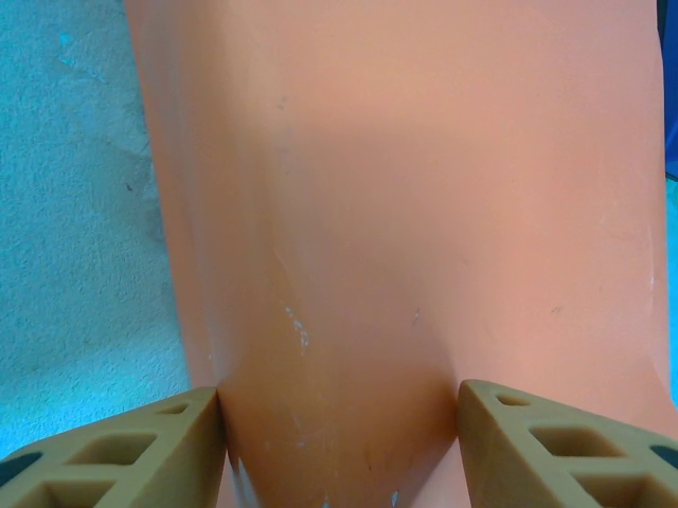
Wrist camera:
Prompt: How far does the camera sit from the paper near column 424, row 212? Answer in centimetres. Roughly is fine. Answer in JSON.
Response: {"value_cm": 8}

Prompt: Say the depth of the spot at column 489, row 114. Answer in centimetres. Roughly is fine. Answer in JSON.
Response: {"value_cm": 10}

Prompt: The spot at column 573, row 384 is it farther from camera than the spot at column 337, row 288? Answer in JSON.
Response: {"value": true}

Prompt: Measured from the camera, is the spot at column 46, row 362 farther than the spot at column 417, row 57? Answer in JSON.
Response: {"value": true}

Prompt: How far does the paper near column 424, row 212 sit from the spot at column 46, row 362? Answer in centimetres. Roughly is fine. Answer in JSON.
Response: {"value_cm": 10}

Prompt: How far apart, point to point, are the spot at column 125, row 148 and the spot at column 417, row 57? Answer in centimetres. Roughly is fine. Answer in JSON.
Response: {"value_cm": 8}

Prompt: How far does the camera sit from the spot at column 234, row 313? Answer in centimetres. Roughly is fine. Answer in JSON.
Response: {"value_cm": 7}

